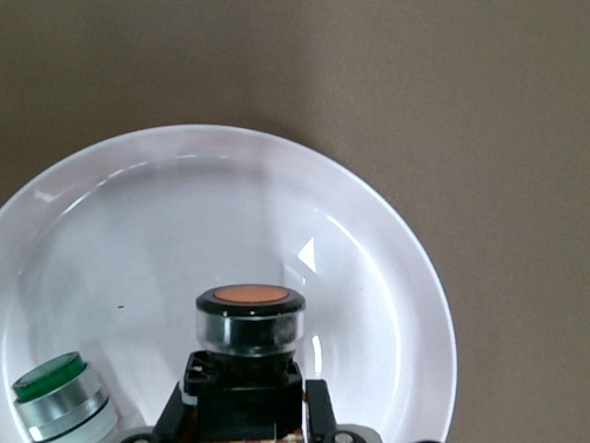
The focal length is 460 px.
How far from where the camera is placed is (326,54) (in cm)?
16.9

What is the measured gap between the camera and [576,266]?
186mm

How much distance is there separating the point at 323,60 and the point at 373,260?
0.249 feet

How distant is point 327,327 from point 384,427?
0.158 ft

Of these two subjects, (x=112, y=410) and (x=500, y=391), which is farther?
(x=500, y=391)

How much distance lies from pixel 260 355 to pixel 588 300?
142mm

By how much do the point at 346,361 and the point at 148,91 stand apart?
0.412ft

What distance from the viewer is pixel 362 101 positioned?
17.2 centimetres

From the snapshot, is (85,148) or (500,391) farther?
(500,391)

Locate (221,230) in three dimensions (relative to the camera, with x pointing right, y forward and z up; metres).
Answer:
(-0.027, 0.167, -0.004)

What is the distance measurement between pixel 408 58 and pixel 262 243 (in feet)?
0.287

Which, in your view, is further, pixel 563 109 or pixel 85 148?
pixel 563 109

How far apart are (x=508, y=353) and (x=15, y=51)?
221 mm

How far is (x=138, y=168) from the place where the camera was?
0.158 meters

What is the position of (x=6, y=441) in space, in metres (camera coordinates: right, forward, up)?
(-0.106, 0.159, -0.081)

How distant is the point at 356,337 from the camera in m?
0.175

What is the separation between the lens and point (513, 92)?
6.94 inches

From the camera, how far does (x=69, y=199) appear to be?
156mm

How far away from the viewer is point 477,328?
0.185m

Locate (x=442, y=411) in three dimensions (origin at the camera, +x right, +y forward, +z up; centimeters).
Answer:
(5.6, 17.1, -7.2)

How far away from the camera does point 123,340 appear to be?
0.555 feet
